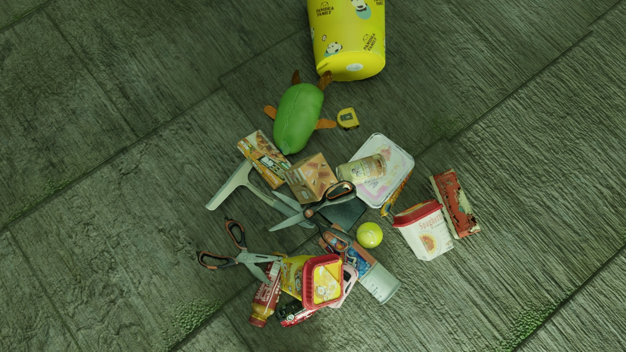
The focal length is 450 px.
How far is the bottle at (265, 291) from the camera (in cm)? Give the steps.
Endpoints: (277, 264), (256, 326)
Physical size ≈ 15.6 cm
Apparent size = √((277 − 256)² + (326 − 264)²) = 65 px
Depth = focal length × physical size ÷ apparent size = 450 × 15.6 ÷ 65 = 108.0 cm
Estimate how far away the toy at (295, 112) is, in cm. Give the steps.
Endpoints: (296, 69), (296, 153)
Physical size ≈ 21.9 cm
Apparent size = 153 − 69 = 84 px
Depth = focal length × physical size ÷ apparent size = 450 × 21.9 ÷ 84 = 117.3 cm
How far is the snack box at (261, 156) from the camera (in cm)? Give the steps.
Endpoints: (246, 136), (285, 182)
Physical size ≈ 15.5 cm
Apparent size = √((285 − 246)² + (182 − 136)²) = 60 px
Depth = focal length × physical size ÷ apparent size = 450 × 15.5 ÷ 60 = 116.2 cm
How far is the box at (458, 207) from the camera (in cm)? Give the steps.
Endpoints: (441, 172), (467, 235)
Physical size ≈ 17.0 cm
Apparent size = √((467 − 441)² + (235 − 172)²) = 68 px
Depth = focal length × physical size ÷ apparent size = 450 × 17.0 ÷ 68 = 112.5 cm
